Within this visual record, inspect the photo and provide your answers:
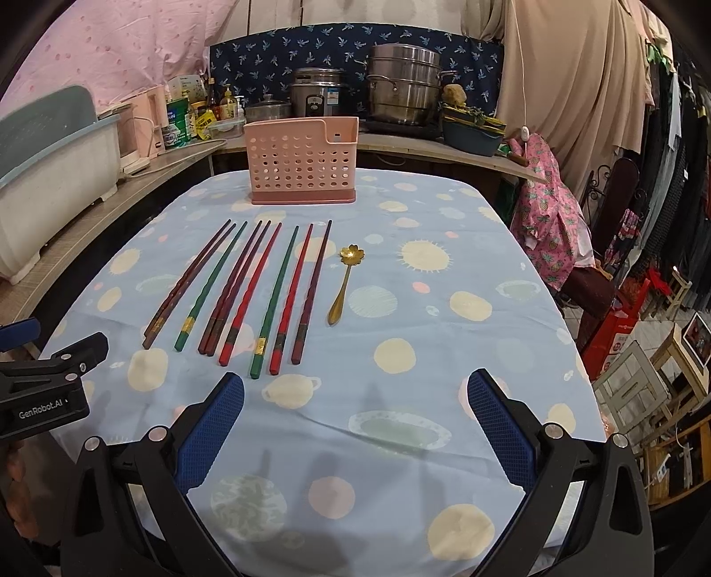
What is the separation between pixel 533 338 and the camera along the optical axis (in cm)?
24.2

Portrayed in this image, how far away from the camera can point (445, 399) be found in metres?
0.198

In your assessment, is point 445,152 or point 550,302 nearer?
point 550,302

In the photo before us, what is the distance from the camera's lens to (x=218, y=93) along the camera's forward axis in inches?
34.62

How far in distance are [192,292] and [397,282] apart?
235mm

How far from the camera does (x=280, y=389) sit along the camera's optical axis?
0.202 meters

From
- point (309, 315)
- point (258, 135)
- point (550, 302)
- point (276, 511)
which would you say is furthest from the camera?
point (258, 135)

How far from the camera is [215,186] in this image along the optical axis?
533 millimetres

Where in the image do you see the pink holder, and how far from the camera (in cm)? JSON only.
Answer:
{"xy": [302, 164], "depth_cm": 40.4}

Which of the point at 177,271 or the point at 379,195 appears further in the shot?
the point at 379,195

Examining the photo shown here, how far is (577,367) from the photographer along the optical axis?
213 millimetres

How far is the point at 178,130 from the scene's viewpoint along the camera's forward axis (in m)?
0.704

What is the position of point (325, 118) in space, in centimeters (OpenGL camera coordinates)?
(-5.5, 31.1, -40.0)

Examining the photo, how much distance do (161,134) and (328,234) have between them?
0.798 meters

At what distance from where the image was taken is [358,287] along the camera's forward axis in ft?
0.961

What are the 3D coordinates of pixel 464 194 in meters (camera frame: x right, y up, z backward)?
(0.229, 0.223, -0.529)

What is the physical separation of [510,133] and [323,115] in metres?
0.858

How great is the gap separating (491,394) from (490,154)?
3.267 ft

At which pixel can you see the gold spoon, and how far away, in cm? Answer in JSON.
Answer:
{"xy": [345, 284], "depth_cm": 29.5}
